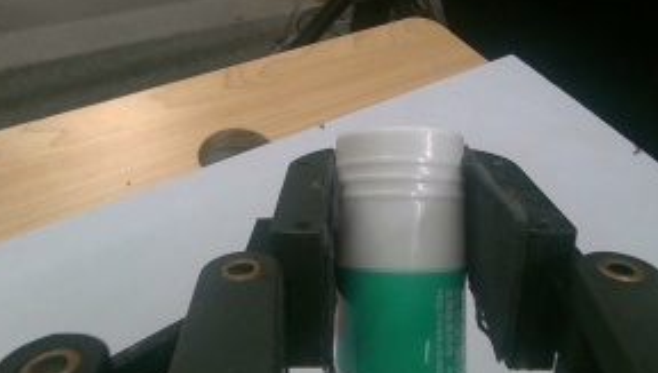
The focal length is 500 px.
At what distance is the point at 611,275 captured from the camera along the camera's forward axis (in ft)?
0.225

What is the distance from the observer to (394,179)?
97 millimetres

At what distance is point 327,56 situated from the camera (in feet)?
1.346

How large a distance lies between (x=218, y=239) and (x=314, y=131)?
0.100m

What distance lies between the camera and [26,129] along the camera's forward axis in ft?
1.032

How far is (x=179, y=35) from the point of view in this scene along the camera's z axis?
151.9 cm

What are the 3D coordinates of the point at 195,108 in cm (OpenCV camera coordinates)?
(-9.3, -5.4, 34.9)

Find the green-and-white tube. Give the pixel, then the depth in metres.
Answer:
[400,289], 0.091 metres

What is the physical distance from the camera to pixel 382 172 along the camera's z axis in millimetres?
98

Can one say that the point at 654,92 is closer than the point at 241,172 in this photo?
No

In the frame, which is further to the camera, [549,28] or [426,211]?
[549,28]

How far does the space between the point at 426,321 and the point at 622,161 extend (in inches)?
12.49

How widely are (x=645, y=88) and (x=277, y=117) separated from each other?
81.6 cm

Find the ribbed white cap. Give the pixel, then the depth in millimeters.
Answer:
(400, 156), 99 millimeters

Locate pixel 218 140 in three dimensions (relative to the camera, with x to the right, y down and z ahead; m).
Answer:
(-0.073, -0.030, 0.331)

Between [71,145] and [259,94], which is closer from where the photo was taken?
[71,145]

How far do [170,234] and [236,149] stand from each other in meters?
0.089

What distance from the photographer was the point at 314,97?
1.224ft

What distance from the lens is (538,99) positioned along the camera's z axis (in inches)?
14.72
